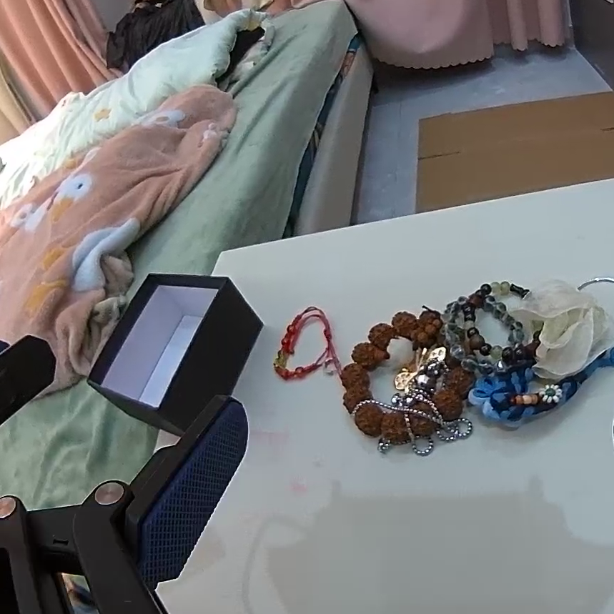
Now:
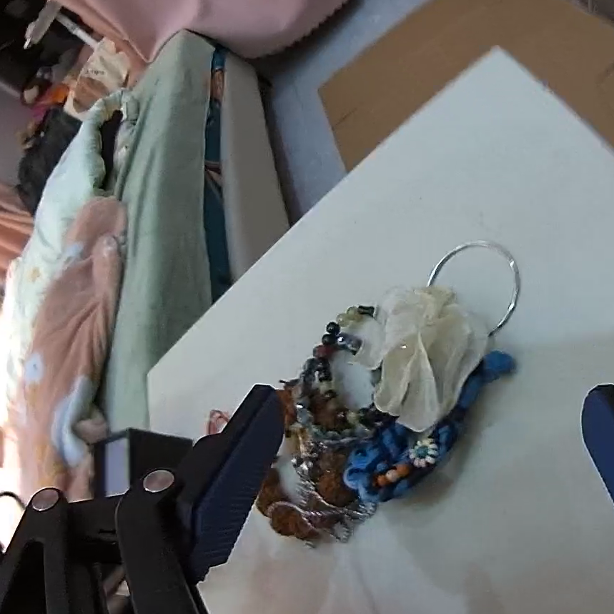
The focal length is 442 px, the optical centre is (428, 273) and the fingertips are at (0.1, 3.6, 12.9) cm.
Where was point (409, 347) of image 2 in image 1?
[578, 315]
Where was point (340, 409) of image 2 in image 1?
[483, 343]
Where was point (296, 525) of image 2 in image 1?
[393, 424]
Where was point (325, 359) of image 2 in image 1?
[473, 306]
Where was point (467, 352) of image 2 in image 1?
[602, 339]
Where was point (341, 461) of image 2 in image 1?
[467, 382]
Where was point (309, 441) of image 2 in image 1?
[441, 359]
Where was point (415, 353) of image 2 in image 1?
[582, 321]
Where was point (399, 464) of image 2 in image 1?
[531, 395]
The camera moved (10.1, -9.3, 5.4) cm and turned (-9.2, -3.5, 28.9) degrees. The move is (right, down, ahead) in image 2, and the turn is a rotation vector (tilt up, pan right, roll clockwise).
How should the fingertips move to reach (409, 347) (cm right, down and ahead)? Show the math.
Match in image 1: (578, 315)
Lens distortion: small
With the camera's turn undone = (578, 315) rotated by (9.2, 3.5, -28.9) degrees = (593, 160)
Parallax in y = 160 - 347 = -187 px
Pixels from centre = 160 - 273 = -113 px
Depth = (focal length * move down - pixels from centre * move ahead) / parallax = (442 * (-9.3) - (-113) * 5.4) / (-187) = (-4110.6 - (-610.2)) / (-187) = -3500.4 / (-187) = 18.7 cm
Right of the camera = (x - centre x) * depth / focal length = (409 - 428) * 18.7 / 442 = -0.8 cm
Down from the camera = (y - centre y) * depth / focal length = (347 - 273) * 18.7 / 442 = 3.1 cm
Offset = (right, down, depth) - fingertips = (-0.8, 3.1, 18.7) - (0.1, 3.6, 12.9) = (-0.9, -0.5, 5.8) cm
If I closed now, would that point be between the fingertips? no
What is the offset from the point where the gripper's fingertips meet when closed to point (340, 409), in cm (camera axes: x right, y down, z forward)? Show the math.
Match in image 1: (483, 343)
Lens distortion: small
With the camera's turn undone = (483, 343) rotated by (9.2, 3.5, -28.9) degrees = (519, 233)
Parallax in x = 519 - 340 = 179 px
Pixels from centre = 519 - 428 = 91 px
Depth = (focal length * move right - pixels from centre * move ahead) / parallax = (442 * 10.1 - 91 * 5.4) / 179 = (4464.2 - 491.4) / 179 = 3972.8 / 179 = 22.2 cm
Right of the camera ~ -4.7 cm
Down from the camera ~ 7.1 cm
Offset = (right, down, depth) - fingertips = (-4.7, 7.1, 22.2) - (0.1, 3.6, 12.9) = (-4.8, 3.5, 9.3) cm
If I closed now, would that point be between the fingertips? no
